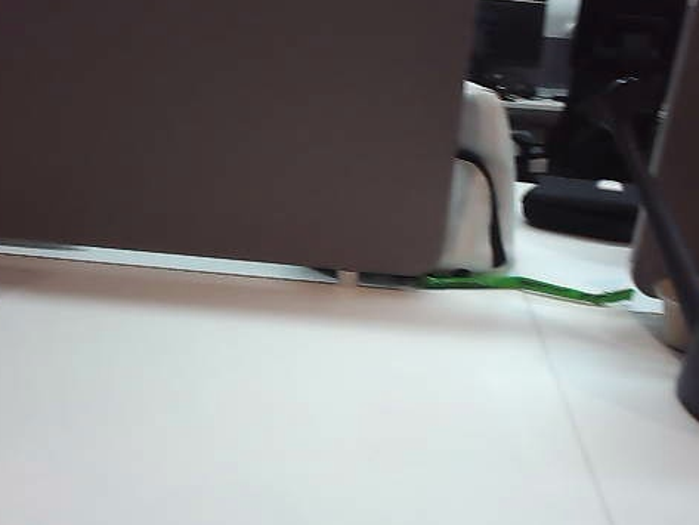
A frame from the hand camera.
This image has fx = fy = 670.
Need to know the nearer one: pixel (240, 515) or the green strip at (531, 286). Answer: pixel (240, 515)
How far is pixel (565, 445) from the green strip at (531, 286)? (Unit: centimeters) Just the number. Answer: 31.8
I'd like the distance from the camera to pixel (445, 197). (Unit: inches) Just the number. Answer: 27.0
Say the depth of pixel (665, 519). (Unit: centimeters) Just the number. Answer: 38.9
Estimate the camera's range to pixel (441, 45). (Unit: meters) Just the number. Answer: 0.639
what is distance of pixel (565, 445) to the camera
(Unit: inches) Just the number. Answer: 18.1
